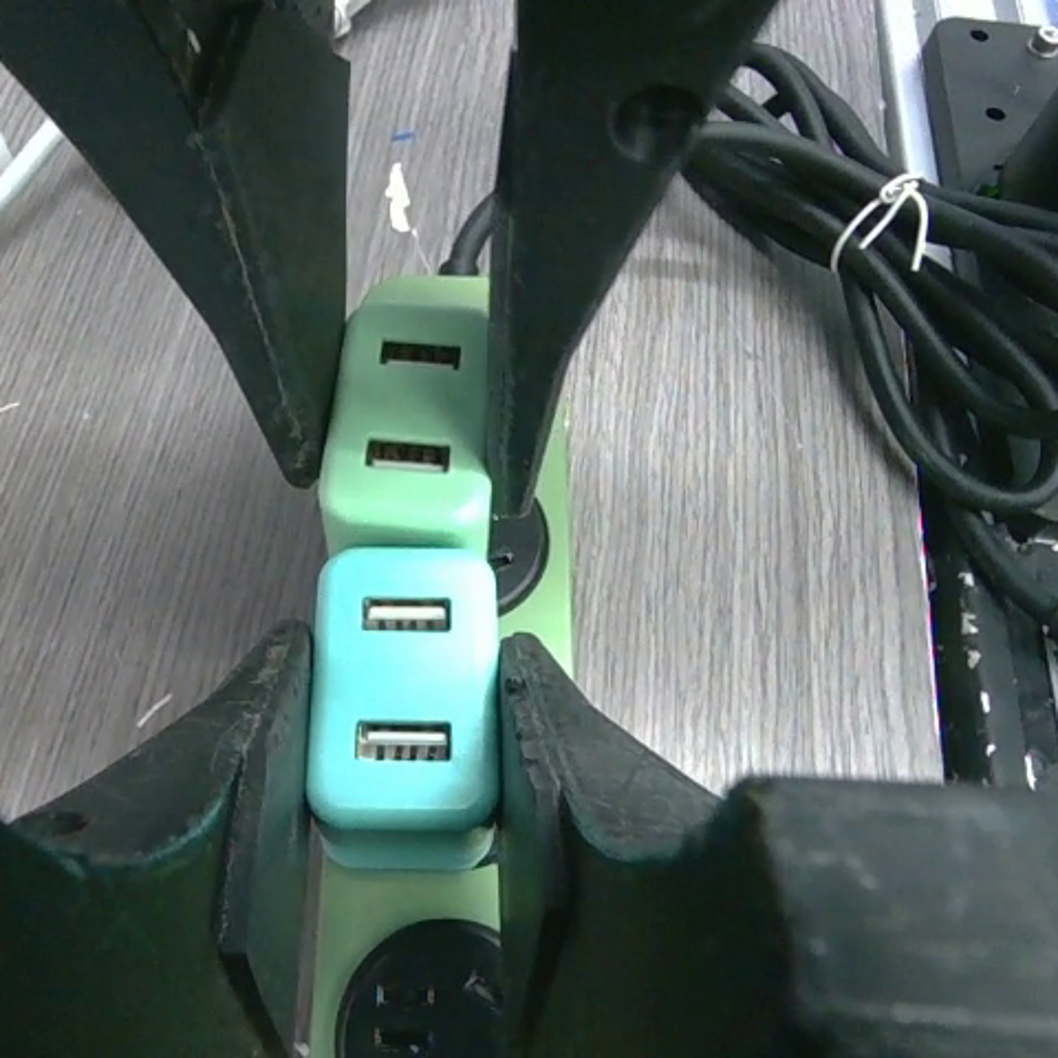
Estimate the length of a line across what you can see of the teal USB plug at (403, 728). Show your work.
Physical size ≈ 4.4 cm
Endpoints: (403, 549), (403, 869)
Size in pixels = 869 - 549 = 320 px
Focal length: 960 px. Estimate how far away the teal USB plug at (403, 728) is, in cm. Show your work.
Distance from the camera = focal length * physical size / size in pixels = 960 * 4.4 / 320 = 13.2 cm
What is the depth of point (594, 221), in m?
0.096
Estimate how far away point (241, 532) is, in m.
0.233
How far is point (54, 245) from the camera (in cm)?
27.6
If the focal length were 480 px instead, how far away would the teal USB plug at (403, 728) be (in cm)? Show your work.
Distance from the camera = focal length * physical size / size in pixels = 480 * 4.4 / 320 = 6.6 cm
